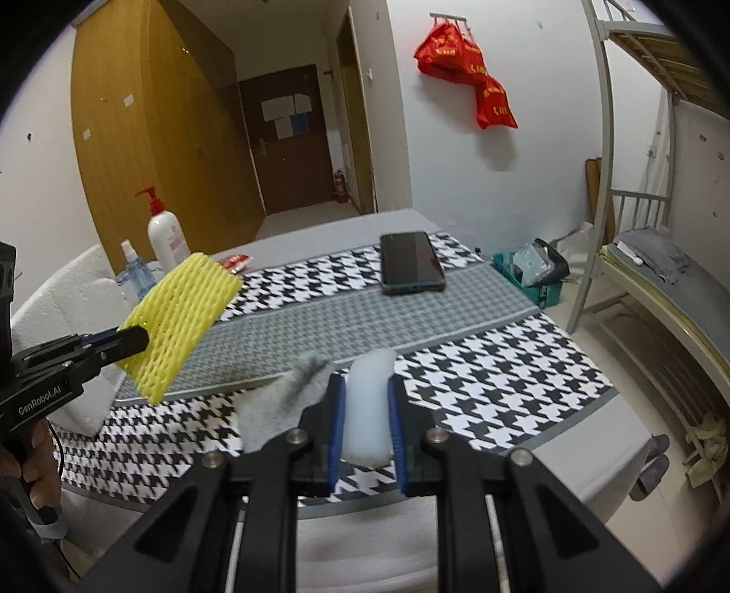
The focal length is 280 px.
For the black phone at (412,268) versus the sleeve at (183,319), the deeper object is the black phone.
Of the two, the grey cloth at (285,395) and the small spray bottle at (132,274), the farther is the small spray bottle.
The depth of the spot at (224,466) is 6 centimetres.
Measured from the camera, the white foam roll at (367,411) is 12 centimetres away.
